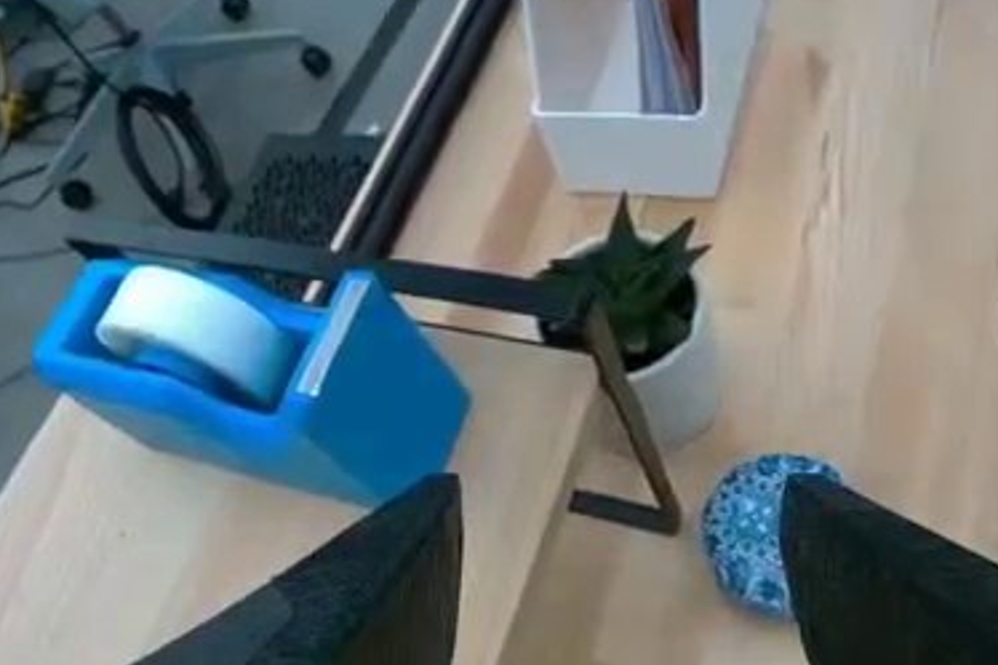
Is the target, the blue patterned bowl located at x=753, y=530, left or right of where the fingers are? Right.
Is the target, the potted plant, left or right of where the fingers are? Right.
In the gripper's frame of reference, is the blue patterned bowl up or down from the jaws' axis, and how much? Down 12 centimeters.
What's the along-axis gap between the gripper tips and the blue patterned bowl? 19 centimeters.
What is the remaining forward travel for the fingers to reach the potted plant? 23 centimeters.
